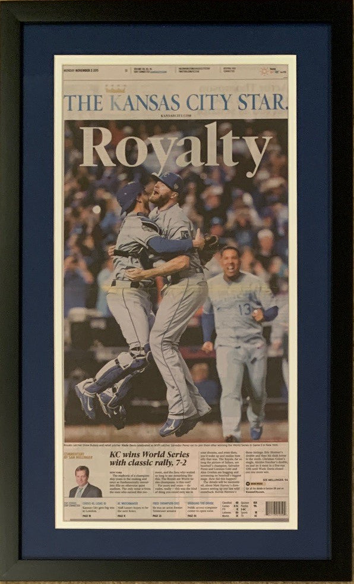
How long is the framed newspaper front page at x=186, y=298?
57.5 centimeters.
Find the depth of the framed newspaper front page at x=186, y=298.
82.0 centimeters.
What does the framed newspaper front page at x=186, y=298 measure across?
29.6 centimeters.
